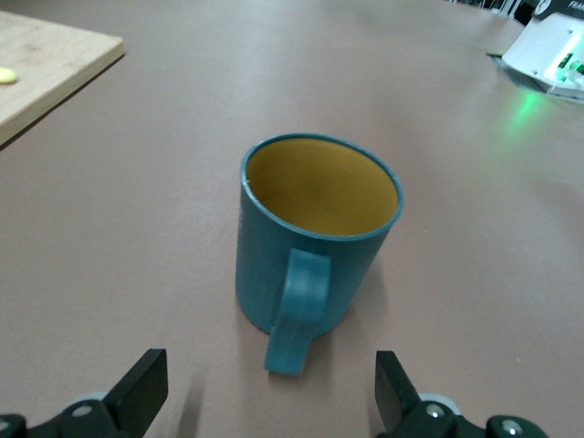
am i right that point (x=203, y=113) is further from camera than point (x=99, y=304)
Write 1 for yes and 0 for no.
1

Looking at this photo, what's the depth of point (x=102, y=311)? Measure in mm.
approximately 202 mm

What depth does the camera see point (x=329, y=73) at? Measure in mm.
approximately 537 mm

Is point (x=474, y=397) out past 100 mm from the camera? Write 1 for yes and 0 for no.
1

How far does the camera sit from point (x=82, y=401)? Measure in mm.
approximately 105 mm

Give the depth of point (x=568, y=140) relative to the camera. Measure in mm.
approximately 518 mm

